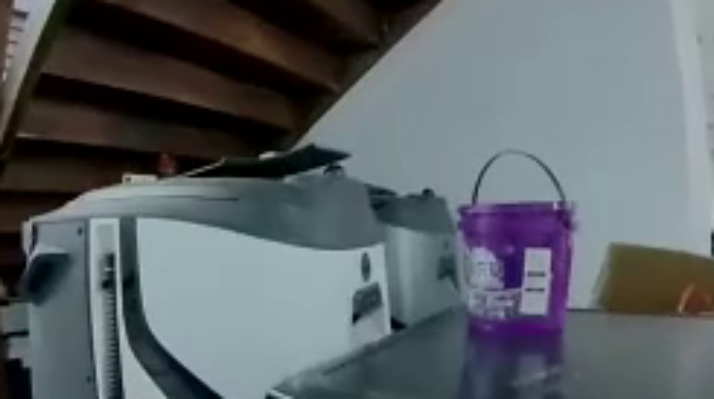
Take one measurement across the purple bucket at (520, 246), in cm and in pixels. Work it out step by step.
Actual size: about 14.0 cm
Edges: (464, 243), (572, 243)
Size in pixels = 572 - 464 = 108 px
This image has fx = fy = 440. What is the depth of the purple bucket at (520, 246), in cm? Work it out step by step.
Depth = focal length * actual size / size in pixels = 440 * 14.0 / 108 = 57.0 cm
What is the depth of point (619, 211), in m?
1.48
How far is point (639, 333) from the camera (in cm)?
51.5
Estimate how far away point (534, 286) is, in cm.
53.2
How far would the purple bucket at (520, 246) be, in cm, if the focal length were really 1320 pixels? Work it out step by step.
Depth = focal length * actual size / size in pixels = 1320 * 14.0 / 108 = 171.1 cm
